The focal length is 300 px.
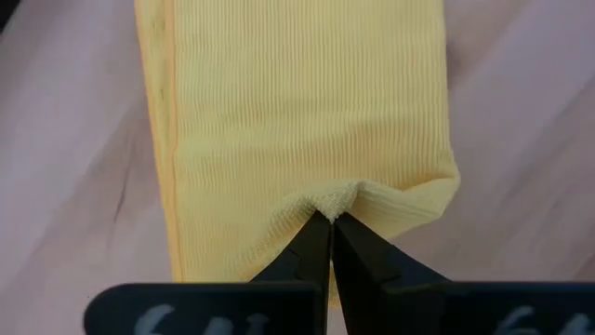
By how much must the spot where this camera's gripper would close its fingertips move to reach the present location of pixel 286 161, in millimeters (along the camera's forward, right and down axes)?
(36, -17, -24)

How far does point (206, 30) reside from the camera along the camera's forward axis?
151 millimetres

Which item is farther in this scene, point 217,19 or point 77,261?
point 77,261

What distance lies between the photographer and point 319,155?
0.469ft

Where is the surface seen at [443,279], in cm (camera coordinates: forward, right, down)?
(5.9, 2.8, 2.1)

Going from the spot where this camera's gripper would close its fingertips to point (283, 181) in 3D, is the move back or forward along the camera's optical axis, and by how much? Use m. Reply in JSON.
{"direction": "forward", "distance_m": 0.036}

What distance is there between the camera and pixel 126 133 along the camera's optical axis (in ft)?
0.561

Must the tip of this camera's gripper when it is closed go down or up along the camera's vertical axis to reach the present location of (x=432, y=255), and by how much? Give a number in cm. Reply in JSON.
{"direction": "down", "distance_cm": 2.3}

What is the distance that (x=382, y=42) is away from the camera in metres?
0.140

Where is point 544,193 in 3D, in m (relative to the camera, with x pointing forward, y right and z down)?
(0.141, 0.115, 0.011)

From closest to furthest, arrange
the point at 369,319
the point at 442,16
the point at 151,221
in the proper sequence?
the point at 369,319 → the point at 442,16 → the point at 151,221

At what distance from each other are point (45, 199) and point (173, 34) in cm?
12.8

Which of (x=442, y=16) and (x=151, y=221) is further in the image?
(x=151, y=221)

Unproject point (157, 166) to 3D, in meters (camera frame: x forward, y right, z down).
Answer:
(0.159, -0.076, -0.003)

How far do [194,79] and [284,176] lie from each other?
0.220 feet

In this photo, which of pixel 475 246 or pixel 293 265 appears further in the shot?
pixel 475 246

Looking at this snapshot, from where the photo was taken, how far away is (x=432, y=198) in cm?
12.8

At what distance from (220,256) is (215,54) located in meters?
0.102

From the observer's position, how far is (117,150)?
0.172 meters

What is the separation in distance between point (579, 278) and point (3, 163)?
0.322m

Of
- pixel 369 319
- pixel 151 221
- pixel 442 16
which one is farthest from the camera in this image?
pixel 151 221

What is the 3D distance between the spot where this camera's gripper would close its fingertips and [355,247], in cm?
3.5

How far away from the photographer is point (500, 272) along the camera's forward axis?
14.5cm

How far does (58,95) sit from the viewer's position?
17.7 centimetres

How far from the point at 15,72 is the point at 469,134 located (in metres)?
0.260

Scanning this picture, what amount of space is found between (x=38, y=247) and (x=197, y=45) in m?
0.158

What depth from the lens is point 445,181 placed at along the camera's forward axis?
13.5 cm
